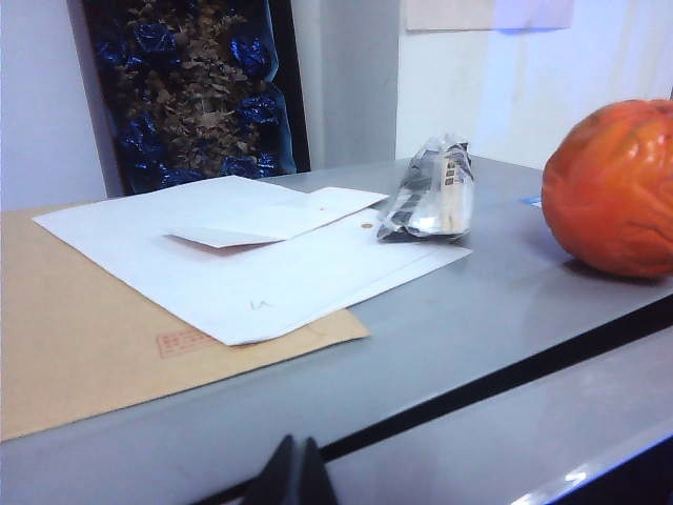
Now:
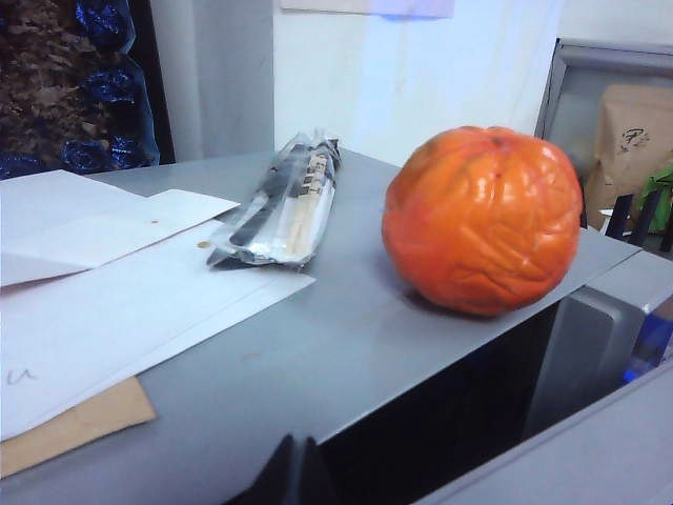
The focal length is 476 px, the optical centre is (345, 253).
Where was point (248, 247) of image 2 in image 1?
[409, 224]
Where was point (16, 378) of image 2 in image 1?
[257, 305]
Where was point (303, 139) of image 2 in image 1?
[434, 144]
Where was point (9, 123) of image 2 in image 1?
[180, 143]
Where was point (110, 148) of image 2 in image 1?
[257, 164]
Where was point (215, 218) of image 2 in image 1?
[369, 206]
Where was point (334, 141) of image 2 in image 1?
[464, 144]
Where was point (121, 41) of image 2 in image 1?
[266, 71]
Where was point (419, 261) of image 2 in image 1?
[585, 223]
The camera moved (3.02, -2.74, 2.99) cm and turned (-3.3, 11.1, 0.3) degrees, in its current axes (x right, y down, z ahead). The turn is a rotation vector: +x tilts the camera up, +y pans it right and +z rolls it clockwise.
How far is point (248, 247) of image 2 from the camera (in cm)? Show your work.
Match in image 1: (409, 224)
Lens distortion: small
Without the rotation = (409, 224) rotated by (3.3, -11.1, -0.3) degrees = (316, 196)
Parallax in x = 316 - 248 = 68 px
Pixels from centre = 316 - 345 = -29 px
Depth = (focal length * move right - pixels from centre * move ahead) / parallax = (476 * 3.02 - (-29) * 2.99) / 68 = (1437.52 - (-86.71)) / 68 = 1524.23 / 68 = 22.4 cm
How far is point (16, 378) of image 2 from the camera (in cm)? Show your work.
Match in image 1: (257, 305)
Lens distortion: small
Without the rotation = (257, 305) rotated by (3.3, -11.1, -0.3) degrees = (158, 280)
Parallax in x = 158 - 16 = 142 px
Pixels from centre = 158 - 345 = -187 px
Depth = (focal length * move right - pixels from centre * move ahead) / parallax = (476 * 3.02 - (-187) * 2.99) / 142 = (1437.52 - (-559.13)) / 142 = 1996.65 / 142 = 14.1 cm
